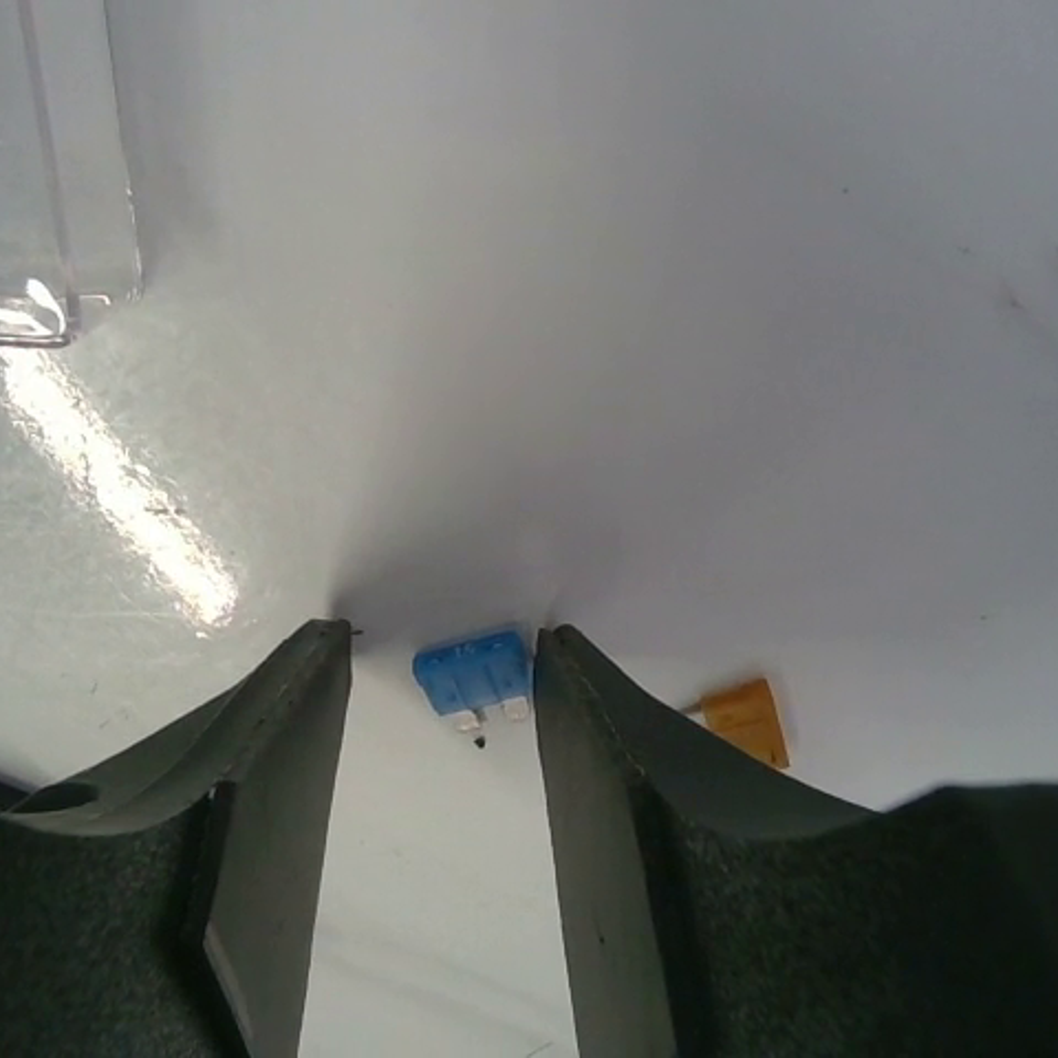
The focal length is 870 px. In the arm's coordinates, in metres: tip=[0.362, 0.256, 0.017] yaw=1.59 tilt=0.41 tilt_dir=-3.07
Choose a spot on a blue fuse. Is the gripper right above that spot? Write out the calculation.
Blue fuse: at (472, 673)
Where the gripper would land: (424, 625)
Offset right in the picture ≈ 0.009 m
Offset up in the picture ≈ -0.007 m
Picture right, in the arm's axes = (cos(yaw), sin(yaw)) = (cos(1.59), sin(1.59)) = (-0.019, 1.000)
Picture up, in the arm's axes = (-sin(yaw), cos(yaw)) = (-1.000, -0.019)
Move = offset right × picture right + offset up × picture up = 0.009 × (-0.019, 1.000) + (-0.007) × (-1.000, -0.019) = (0.007, 0.009) m
Goal = tip + move = (0.362, 0.256) + (0.007, 0.009) = (0.369, 0.265) m
Distance to move = √(0.007² + 0.009²) = 0.011 m
Lined up (within 0.02 m)? 0.011 < 0.02, so yes
